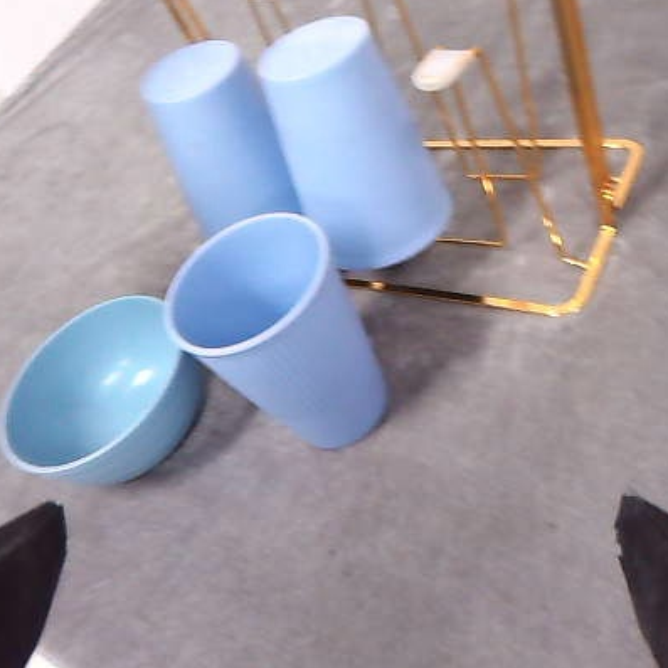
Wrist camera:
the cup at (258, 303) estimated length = 117 millimetres
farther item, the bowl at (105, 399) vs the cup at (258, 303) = The bowl
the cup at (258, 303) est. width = 73 millimetres
